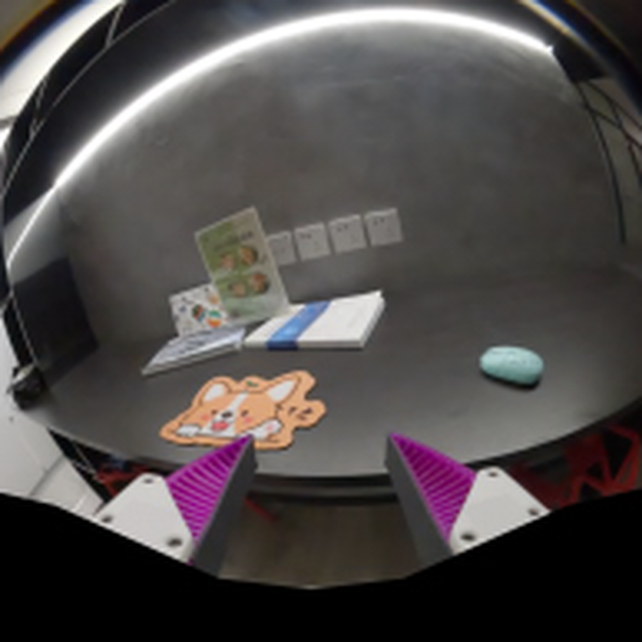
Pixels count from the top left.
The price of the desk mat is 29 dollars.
(1) How far does the dark worktop seen at column 405, row 405 lie from the point of view of this shot (cm)? No need to be exact. Write numbers in words.
Solution: Thirty-eight centimetres
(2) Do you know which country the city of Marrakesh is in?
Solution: Morocco
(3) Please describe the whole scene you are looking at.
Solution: You are looking at a dark table set against a grey wall, with a bright strip of light curving overhead. On the table are an orange dog-shaped mat, a white item with a blue band, some printed cards and a teal rounded object. Two gripper fingers with purple ribbed parts reach in from the bottom of the view.
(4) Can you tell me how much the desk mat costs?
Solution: The desk mat costs 29 dollars.
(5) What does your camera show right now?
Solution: It shows a dark table against a grey wall, with a corgi-shaped mat, a white box or book with a blue band, some cards and a teal rounded object on it.
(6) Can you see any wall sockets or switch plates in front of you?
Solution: Yes, there is a row of them on the wall.
